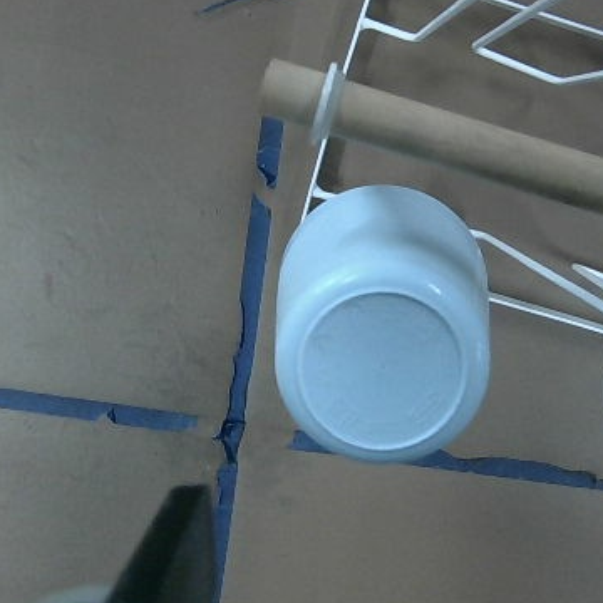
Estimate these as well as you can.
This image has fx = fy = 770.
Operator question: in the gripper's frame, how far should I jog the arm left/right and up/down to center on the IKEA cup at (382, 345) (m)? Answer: Left 0.014 m, up 0.022 m.
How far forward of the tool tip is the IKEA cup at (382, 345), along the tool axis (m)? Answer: 0.044 m.
